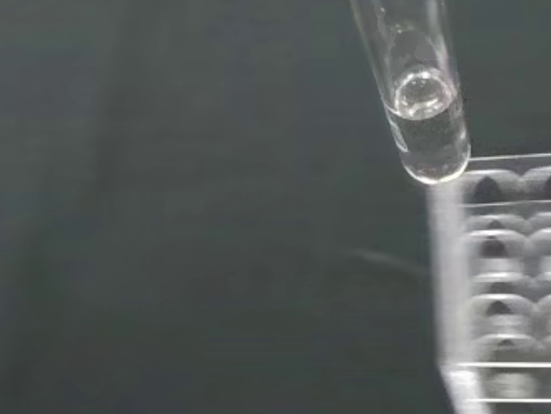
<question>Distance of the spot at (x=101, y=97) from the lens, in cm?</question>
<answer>53.9 cm</answer>
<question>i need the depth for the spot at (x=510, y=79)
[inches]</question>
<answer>19.0 in</answer>
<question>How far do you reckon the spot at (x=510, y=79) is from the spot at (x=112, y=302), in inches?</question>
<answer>8.4 in</answer>
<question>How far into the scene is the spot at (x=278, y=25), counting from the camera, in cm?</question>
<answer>53.1 cm</answer>
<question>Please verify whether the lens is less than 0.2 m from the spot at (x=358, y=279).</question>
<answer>no</answer>
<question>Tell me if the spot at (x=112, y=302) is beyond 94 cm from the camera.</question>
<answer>no</answer>
